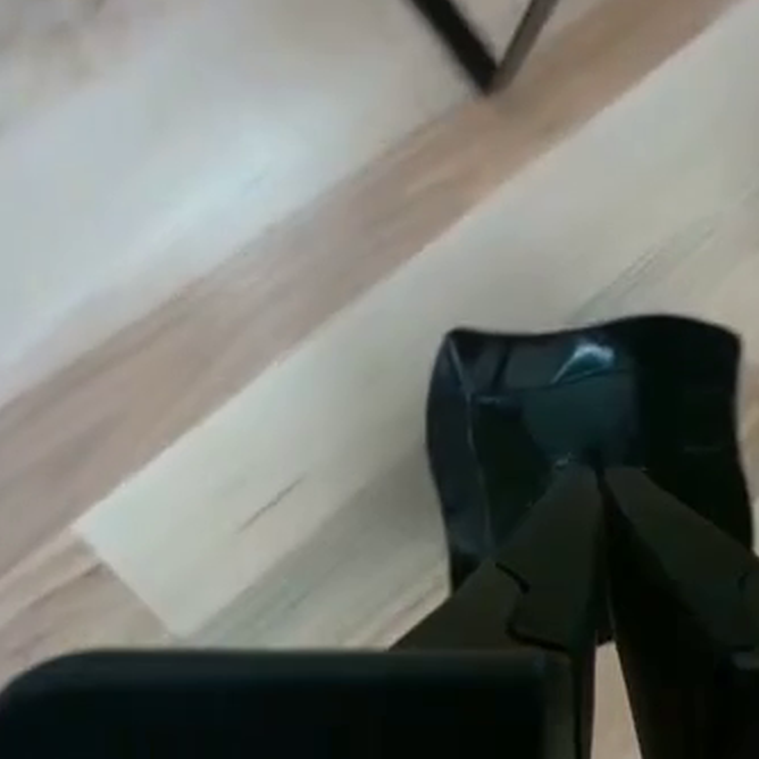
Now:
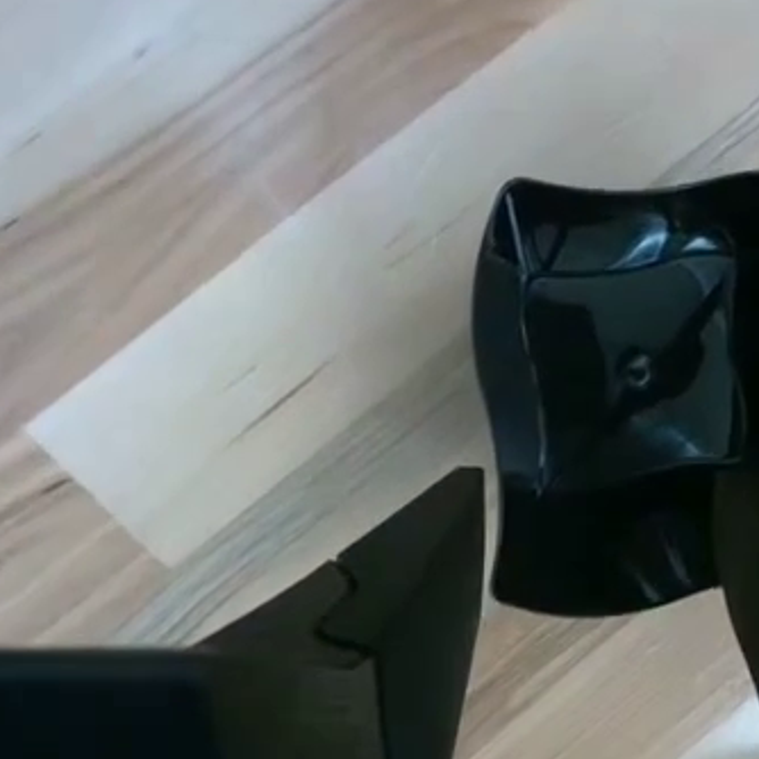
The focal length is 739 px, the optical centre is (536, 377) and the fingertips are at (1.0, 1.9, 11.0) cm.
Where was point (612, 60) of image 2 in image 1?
[534, 229]
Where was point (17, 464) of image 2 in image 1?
[64, 554]
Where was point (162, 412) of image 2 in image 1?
[182, 509]
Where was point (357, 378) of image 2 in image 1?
[337, 479]
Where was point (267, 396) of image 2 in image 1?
[267, 494]
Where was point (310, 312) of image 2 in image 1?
[300, 428]
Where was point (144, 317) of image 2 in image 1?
[170, 435]
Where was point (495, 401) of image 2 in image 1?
[447, 495]
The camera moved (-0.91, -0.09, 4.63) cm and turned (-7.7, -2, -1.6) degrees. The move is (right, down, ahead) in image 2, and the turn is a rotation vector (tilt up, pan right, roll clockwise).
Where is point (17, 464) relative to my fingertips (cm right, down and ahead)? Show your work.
In image 1: (64, 554)
Lens distortion: small
With the camera's turn undone = (64, 554) rotated by (7.7, 2, 1.6) degrees = (106, 437)
Disparity in x = 106 − 17 = 89 px
Pixels from centre = 106 − 536 = -430 px
Depth = (focal length × move right − pixels from centre × move ahead) / disparity = (739 × (-0.91) − (-430) × 4.63) / 89 = (-672.49 − (-1990.9)) / 89 = 1318.41 / 89 = 14.8 cm
Right of the camera = (x − centre x) × depth / focal length = (17 − 536) × 14.8 / 739 = -10.4 cm
Down from the camera = (y − centre y) × depth / focal length = (464 − 377) × 14.8 / 739 = 1.7 cm
Offset = (right, down, depth) − fingertips = (-10.4, 1.7, 14.8) − (1.0, 1.9, 11.0) = (-11.4, -0.2, 3.8) cm
Between the fingers? no
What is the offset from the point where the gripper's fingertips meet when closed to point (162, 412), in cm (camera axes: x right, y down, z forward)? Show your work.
In image 1: (182, 509)
Lens distortion: small
With the camera's turn undone = (182, 509) rotated by (7.7, 2, 1.6) degrees = (216, 398)
Disparity in x = 216 − 162 = 54 px
Pixels from centre = 216 − 536 = -320 px
Depth = (focal length × move right − pixels from centre × move ahead) / disparity = (739 × (-0.91) − (-320) × 4.63) / 54 = (-672.49 − (-1481.6)) / 54 = 809.11 / 54 = 15.0 cm
Right of the camera = (x − centre x) × depth / focal length = (162 − 536) × 15.0 / 739 = -7.6 cm
Down from the camera = (y − centre y) × depth / focal length = (412 − 377) × 15.0 / 739 = 0.7 cm
Offset = (right, down, depth) − fingertips = (-7.6, 0.7, 15.0) − (1.0, 1.9, 11.0) = (-8.6, -1.2, 4.0) cm
Between the fingers? no
